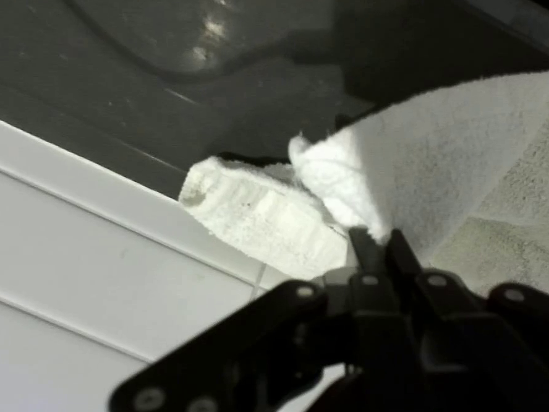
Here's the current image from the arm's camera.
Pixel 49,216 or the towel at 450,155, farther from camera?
Farther: pixel 49,216
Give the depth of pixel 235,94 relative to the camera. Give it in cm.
Depth: 24.7 centimetres.
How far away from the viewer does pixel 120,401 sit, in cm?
It's 8.1 centimetres away.
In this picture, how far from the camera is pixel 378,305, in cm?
I'd say 11.0 centimetres.
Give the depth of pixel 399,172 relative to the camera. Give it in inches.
That's 6.4 inches.
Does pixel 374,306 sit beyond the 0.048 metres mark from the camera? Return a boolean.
true
